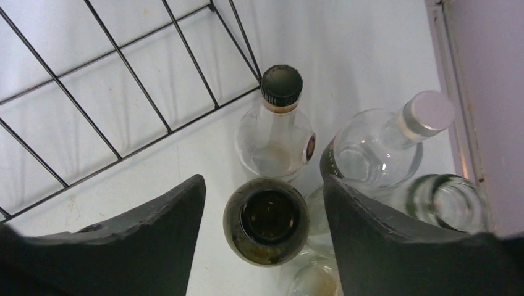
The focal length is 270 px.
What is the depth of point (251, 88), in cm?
45.8
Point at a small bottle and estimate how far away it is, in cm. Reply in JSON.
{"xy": [372, 154], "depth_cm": 27.1}
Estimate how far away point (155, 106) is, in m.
0.442
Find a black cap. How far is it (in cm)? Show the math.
Location: (280, 86)
Endpoints: (261, 85), (302, 85)
Span in pixels = 302 - 261 = 41 px
Actual span ≈ 2.8 cm
Depth = focal length × actual span / span in pixels = 270 × 2.8 / 41 = 18.4 cm
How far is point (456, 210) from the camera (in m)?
0.111
